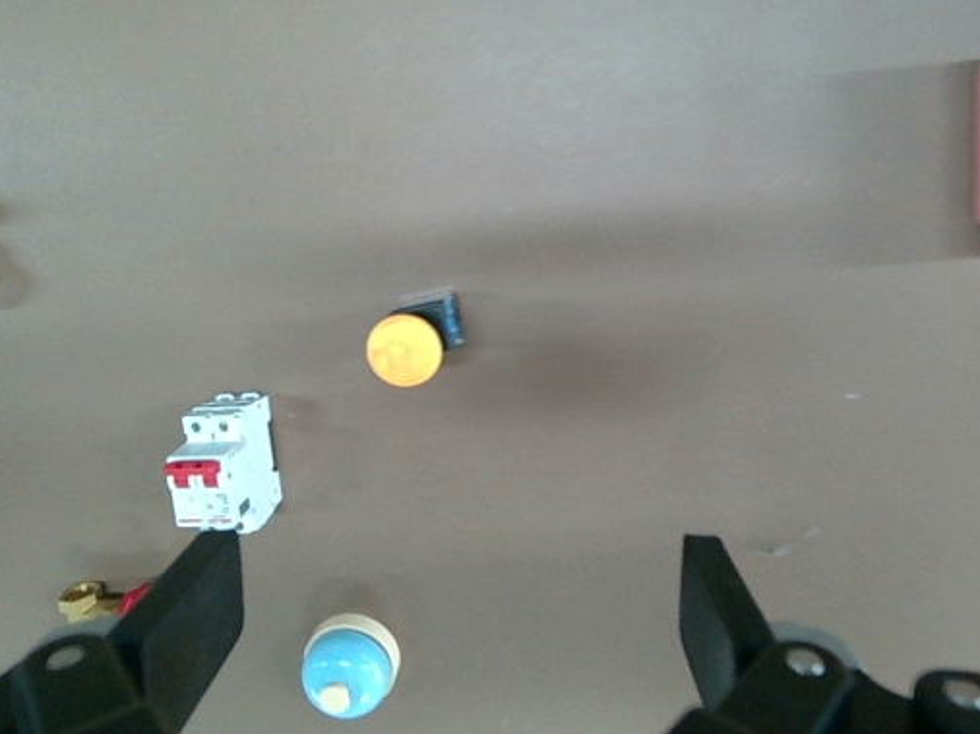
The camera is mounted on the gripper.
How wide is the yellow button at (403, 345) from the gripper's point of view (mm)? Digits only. 40
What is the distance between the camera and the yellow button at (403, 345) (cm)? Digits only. 39.3
